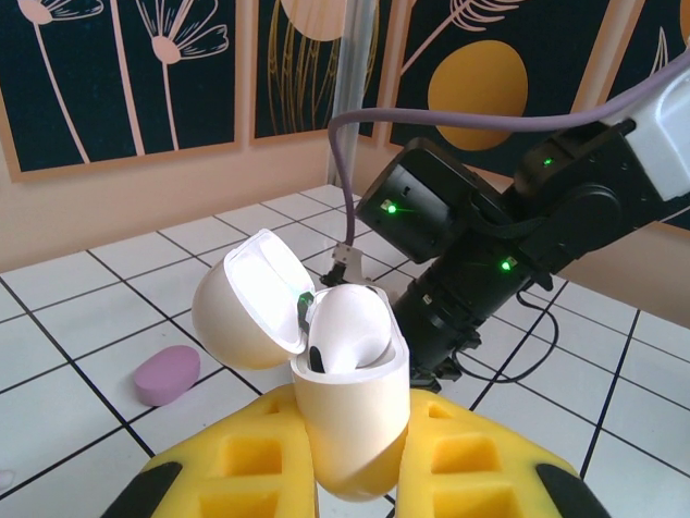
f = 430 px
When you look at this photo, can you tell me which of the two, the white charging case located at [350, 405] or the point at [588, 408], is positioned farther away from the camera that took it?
The point at [588, 408] is deeper.
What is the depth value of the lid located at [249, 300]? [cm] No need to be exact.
I'd say 7cm.
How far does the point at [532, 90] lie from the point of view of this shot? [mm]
About 684mm.
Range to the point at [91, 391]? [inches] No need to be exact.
Depth: 15in.
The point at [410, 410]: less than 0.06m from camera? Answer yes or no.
No.
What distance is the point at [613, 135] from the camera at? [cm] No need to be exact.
Roughly 23cm.
